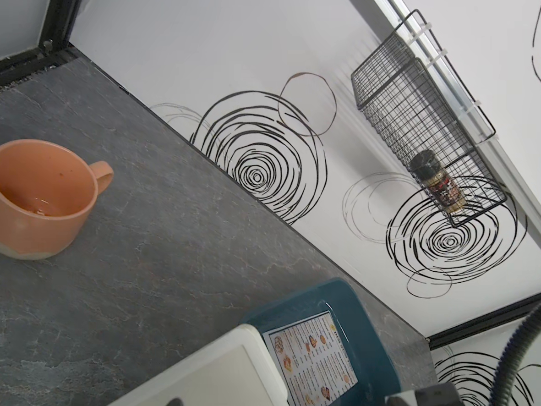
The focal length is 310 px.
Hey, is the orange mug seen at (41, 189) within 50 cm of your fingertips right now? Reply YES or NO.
YES
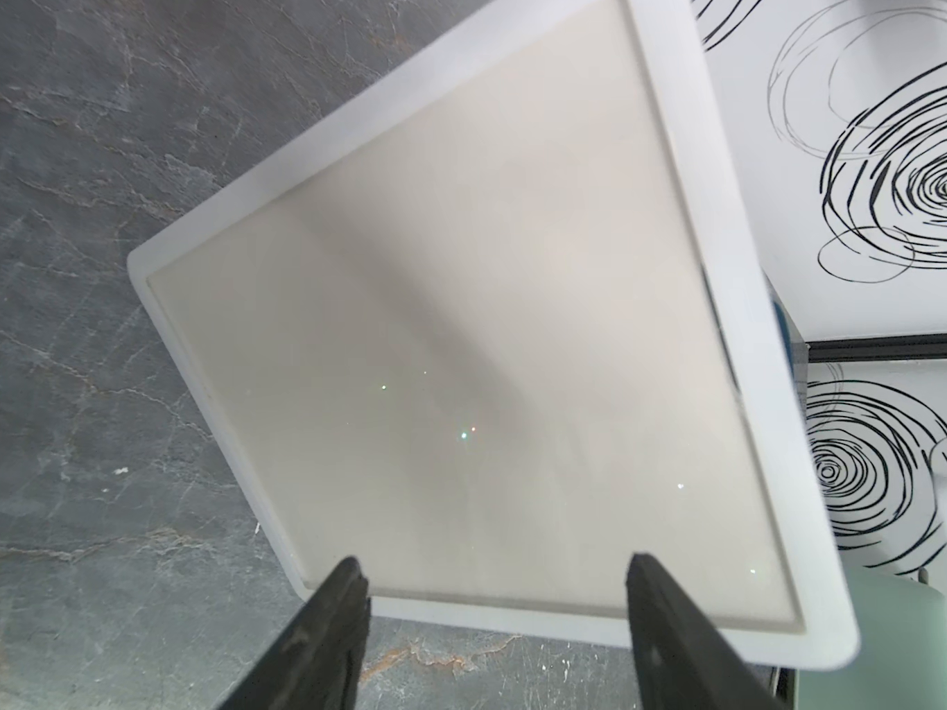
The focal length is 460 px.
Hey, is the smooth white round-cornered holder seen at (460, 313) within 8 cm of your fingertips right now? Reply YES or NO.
YES
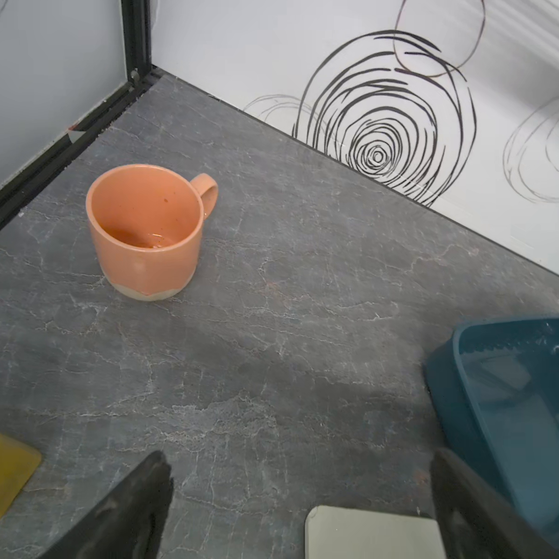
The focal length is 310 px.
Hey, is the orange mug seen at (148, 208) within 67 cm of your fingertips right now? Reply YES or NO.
YES
